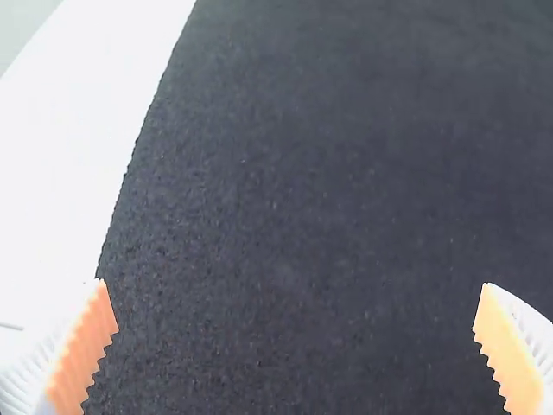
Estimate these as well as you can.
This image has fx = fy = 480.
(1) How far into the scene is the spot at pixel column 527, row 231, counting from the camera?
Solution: Approx. 300 mm.
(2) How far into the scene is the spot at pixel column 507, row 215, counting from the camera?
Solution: Approx. 309 mm.
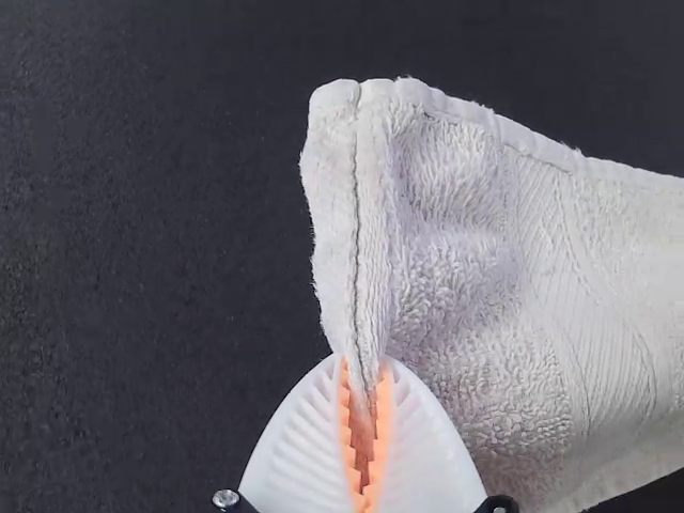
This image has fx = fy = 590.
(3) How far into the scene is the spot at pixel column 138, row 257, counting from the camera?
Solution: Approx. 215 mm.
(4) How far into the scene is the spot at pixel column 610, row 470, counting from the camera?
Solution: Approx. 152 mm.
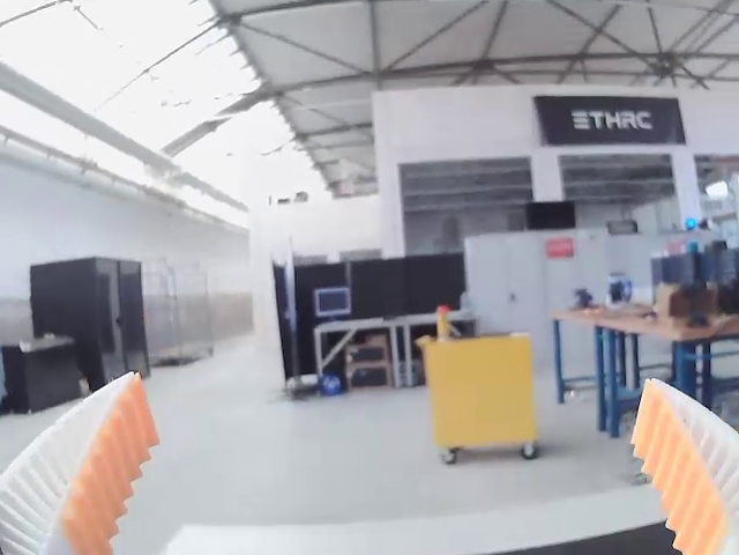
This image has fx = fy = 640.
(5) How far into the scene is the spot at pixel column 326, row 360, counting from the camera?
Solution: Approx. 7339 mm.
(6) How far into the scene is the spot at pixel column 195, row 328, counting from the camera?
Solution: Approx. 9085 mm.
